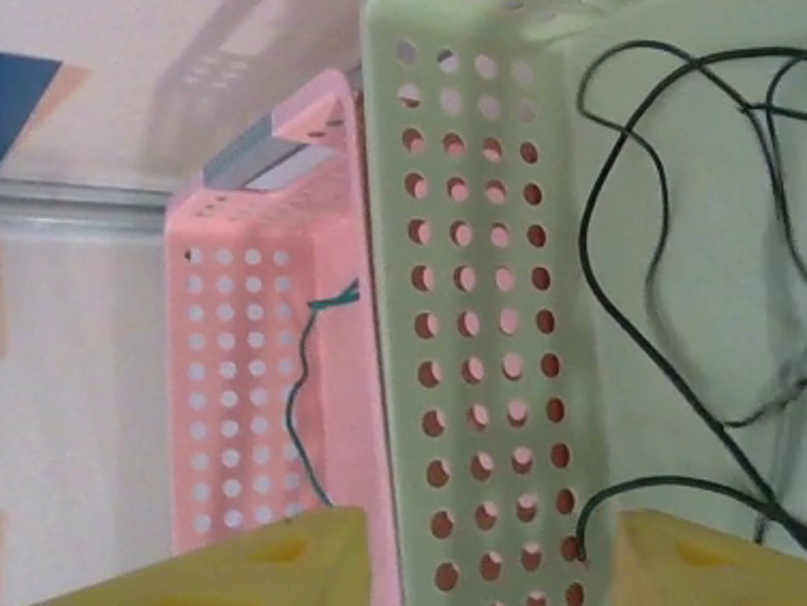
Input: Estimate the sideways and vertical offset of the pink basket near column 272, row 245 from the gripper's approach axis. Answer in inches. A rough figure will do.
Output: 5 in left, then 5 in down
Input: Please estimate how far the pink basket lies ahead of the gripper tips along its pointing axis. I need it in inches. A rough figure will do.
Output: 13 in
